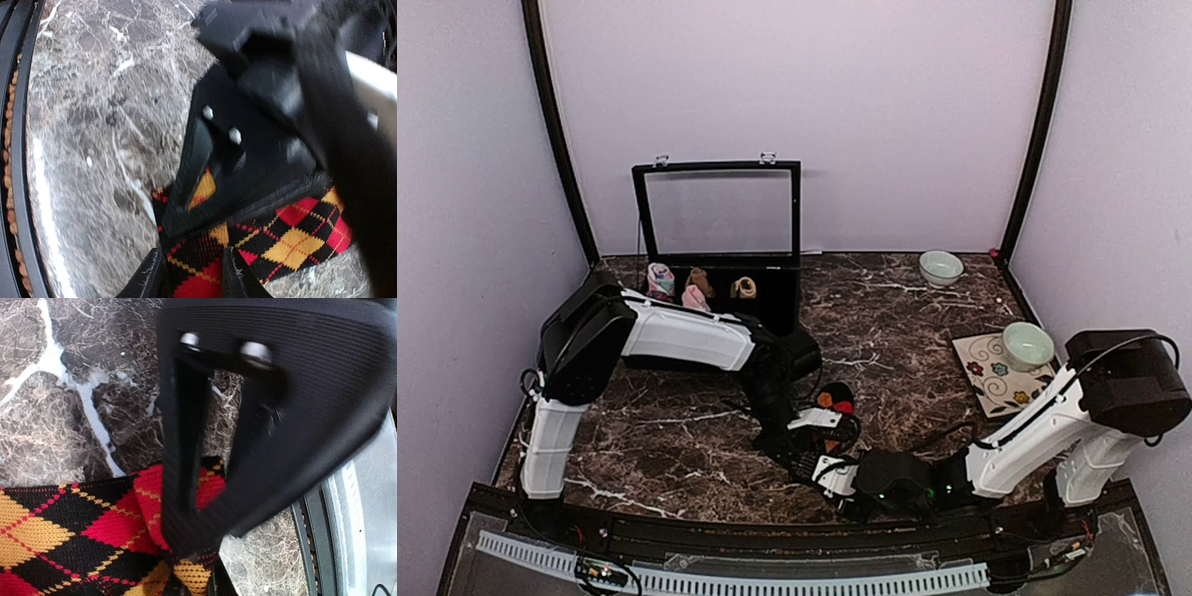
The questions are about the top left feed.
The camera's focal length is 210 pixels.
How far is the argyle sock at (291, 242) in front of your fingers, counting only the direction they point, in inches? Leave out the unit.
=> 1.1
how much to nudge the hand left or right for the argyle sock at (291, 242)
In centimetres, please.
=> right 7.0
